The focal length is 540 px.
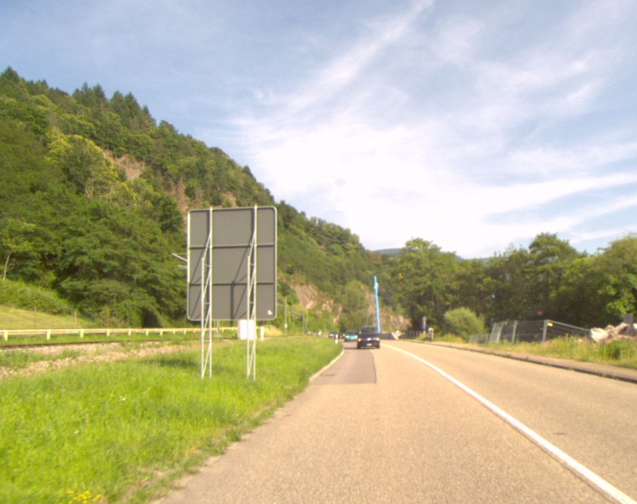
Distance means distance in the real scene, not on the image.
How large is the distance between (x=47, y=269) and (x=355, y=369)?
55148 mm

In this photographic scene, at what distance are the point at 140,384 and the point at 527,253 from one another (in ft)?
197

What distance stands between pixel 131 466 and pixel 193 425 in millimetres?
2272

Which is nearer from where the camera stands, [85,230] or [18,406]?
[18,406]

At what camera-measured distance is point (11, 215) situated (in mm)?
66033

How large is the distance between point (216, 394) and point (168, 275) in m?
51.8

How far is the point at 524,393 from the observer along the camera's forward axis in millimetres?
12912

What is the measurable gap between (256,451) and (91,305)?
55715mm

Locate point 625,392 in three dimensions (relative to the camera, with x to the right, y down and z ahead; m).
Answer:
(7.54, 3.38, 12.04)

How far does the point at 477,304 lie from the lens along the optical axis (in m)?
74.1

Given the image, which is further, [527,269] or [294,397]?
[527,269]

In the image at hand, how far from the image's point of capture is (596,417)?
29.5ft

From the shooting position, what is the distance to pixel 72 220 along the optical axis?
63233 millimetres

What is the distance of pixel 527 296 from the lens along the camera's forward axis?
196 ft

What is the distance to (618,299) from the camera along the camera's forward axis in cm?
4445

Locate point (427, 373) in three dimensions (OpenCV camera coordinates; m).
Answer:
(4.30, 4.68, 20.17)

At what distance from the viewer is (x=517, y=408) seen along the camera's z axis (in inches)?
415

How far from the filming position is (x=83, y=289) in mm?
61750

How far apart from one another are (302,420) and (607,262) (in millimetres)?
42956

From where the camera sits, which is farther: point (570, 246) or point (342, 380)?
point (570, 246)

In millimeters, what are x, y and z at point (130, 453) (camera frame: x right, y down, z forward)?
(-2304, 2550, 6909)

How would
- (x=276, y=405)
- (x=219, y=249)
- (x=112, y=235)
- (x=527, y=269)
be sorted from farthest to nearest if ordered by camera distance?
1. (x=527, y=269)
2. (x=112, y=235)
3. (x=219, y=249)
4. (x=276, y=405)

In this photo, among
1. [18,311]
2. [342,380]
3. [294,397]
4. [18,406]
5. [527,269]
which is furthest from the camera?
[527,269]
